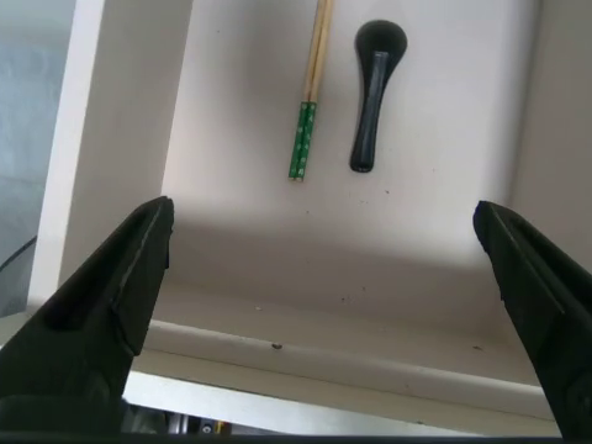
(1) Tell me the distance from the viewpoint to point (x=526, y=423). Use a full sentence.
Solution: Measured from the camera, point (x=526, y=423) is 20.2 cm away.
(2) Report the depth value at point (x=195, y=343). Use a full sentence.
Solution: Point (x=195, y=343) has a depth from the camera of 23.3 cm.
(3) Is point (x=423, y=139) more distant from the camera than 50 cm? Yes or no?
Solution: No
